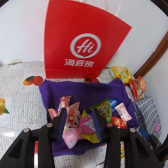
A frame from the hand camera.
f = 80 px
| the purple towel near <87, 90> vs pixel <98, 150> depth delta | 10.7 centimetres |
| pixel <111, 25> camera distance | 15.1 centimetres |
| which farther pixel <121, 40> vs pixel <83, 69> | pixel <83, 69> |
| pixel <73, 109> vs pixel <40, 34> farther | pixel <40, 34> |
